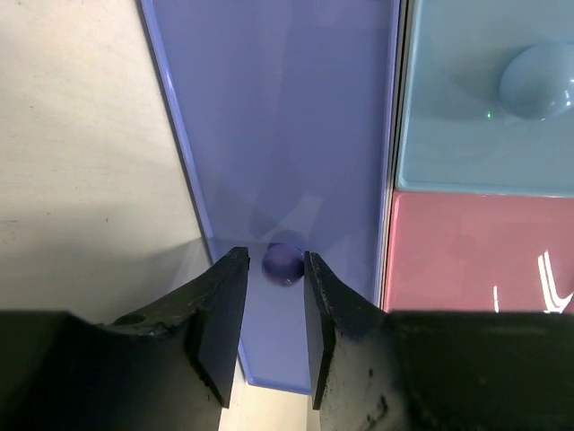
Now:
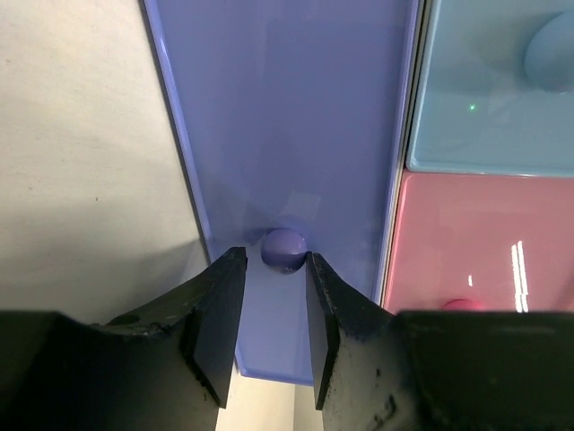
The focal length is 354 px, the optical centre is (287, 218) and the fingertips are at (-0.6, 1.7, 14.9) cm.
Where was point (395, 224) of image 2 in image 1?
[389, 238]
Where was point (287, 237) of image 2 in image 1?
[287, 251]
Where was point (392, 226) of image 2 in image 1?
[386, 238]
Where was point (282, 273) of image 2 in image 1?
[283, 286]
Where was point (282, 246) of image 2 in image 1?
[283, 259]
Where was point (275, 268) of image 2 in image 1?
[276, 280]
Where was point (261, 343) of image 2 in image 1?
[266, 354]
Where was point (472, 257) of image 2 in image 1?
[473, 270]
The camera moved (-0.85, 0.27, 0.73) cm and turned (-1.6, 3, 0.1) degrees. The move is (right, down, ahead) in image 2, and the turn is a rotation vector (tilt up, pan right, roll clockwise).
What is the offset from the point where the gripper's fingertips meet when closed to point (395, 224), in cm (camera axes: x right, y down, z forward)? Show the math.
Match in image 1: (389, 238)
Lens distortion: small
Without the rotation = (389, 238) rotated by (1.6, -3, -0.1) degrees = (369, 228)
Disparity in x = 369 - 395 = -26 px
Pixels from centre = 369 - 287 = 82 px
Depth = (focal length * move right - pixels from centre * move ahead) / disparity = (354 * (-0.85) - 82 * 0.73) / (-26) = (-300.9 - 59.86) / (-26) = -360.76 / (-26) = 13.9 cm
Right of the camera = (x - centre x) * depth / focal length = (395 - 287) * 13.9 / 354 = 4.2 cm
Down from the camera = (y - centre y) * depth / focal length = (224 - 218) * 13.9 / 354 = 0.2 cm
Offset = (right, down, depth) - fingertips = (4.2, 0.2, 13.9) - (-0.6, 1.7, 14.9) = (4.8, -1.5, -1.0) cm
Would the fingertips close on that exact spot? maybe
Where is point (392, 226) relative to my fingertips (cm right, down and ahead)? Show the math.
Match in image 1: (386, 238)
Lens distortion: small
Without the rotation = (386, 238) rotated by (1.6, -3, -0.1) degrees = (366, 228)
Disparity in x = 366 - 392 = -26 px
Pixels from centre = 366 - 287 = 79 px
Depth = (focal length * move right - pixels from centre * move ahead) / disparity = (354 * (-0.85) - 79 * 0.73) / (-26) = (-300.9 - 57.67) / (-26) = -358.57 / (-26) = 13.8 cm
Right of the camera = (x - centre x) * depth / focal length = (392 - 287) * 13.8 / 354 = 4.1 cm
Down from the camera = (y - centre y) * depth / focal length = (226 - 218) * 13.8 / 354 = 0.3 cm
Offset = (right, down, depth) - fingertips = (4.1, 0.3, 13.8) - (-0.6, 1.7, 14.9) = (4.7, -1.4, -1.1) cm
Would the fingertips close on that exact spot? maybe
